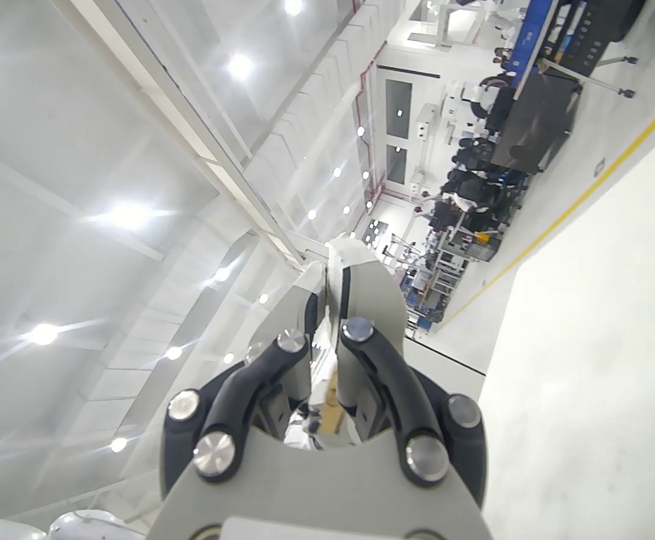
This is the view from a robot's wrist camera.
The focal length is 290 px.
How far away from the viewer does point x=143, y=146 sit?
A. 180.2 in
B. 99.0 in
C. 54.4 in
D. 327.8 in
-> B
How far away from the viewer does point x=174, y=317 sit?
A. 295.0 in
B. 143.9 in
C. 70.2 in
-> B
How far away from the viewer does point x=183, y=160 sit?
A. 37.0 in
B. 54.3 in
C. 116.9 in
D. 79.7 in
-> C
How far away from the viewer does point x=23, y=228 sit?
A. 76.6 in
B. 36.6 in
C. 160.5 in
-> A
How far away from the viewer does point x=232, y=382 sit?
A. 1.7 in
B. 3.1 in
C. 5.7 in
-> B
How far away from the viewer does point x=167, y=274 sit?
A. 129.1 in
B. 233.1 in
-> A
